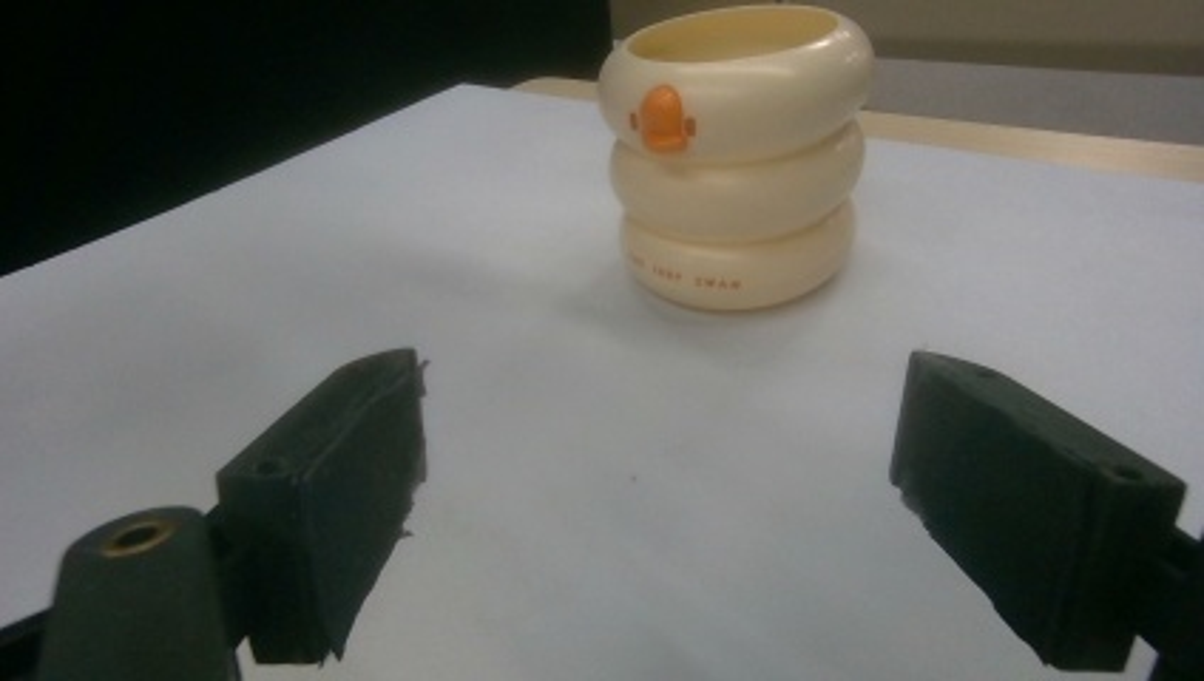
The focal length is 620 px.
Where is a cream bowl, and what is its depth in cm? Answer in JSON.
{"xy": [734, 83], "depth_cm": 20.6}
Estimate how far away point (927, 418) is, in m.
0.089
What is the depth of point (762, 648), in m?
0.155
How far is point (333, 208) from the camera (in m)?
0.413
